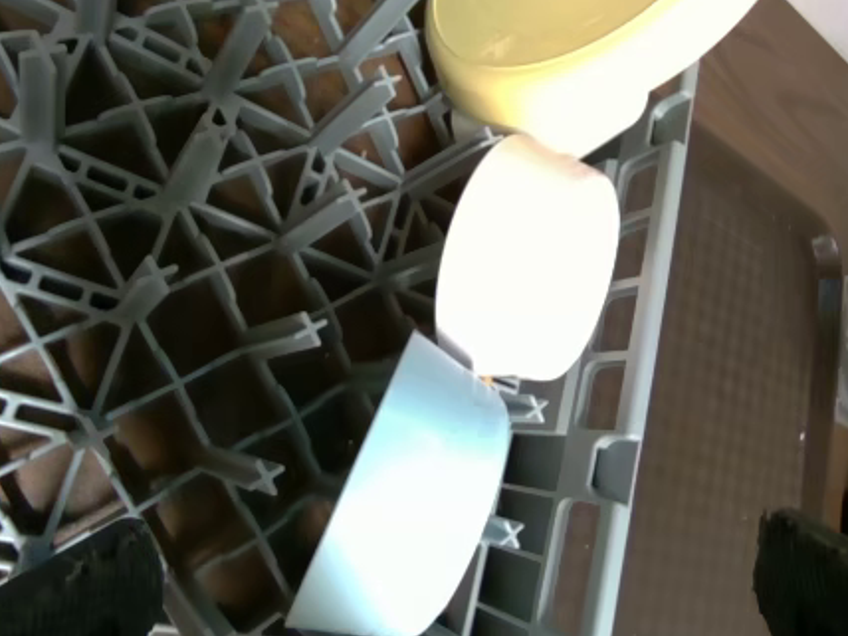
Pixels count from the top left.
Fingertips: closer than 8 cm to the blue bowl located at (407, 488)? No
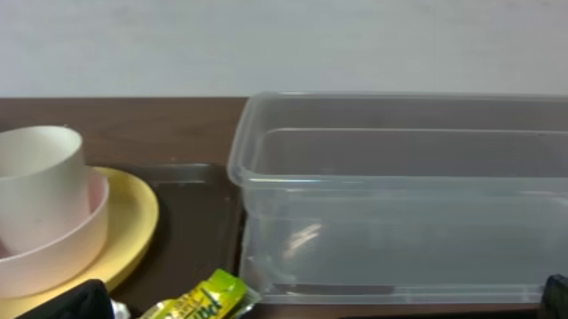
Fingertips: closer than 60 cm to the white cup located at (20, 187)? Yes
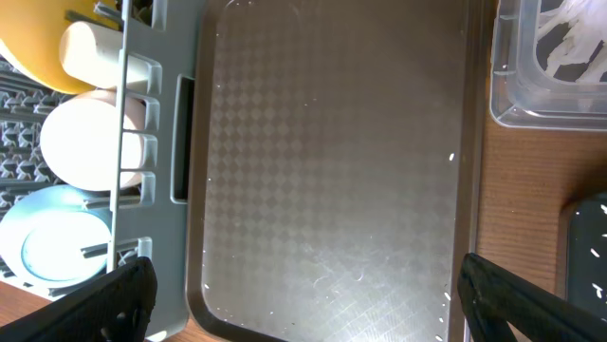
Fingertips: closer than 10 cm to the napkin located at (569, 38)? No
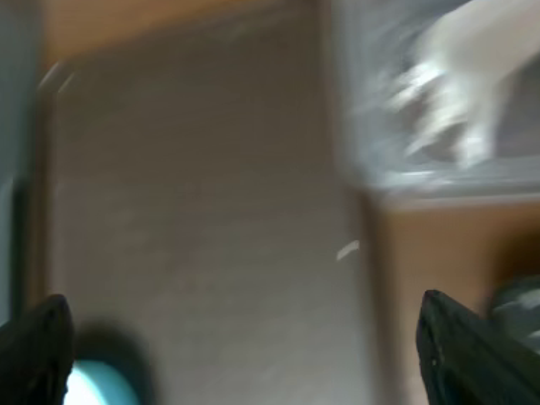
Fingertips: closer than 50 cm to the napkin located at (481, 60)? Yes
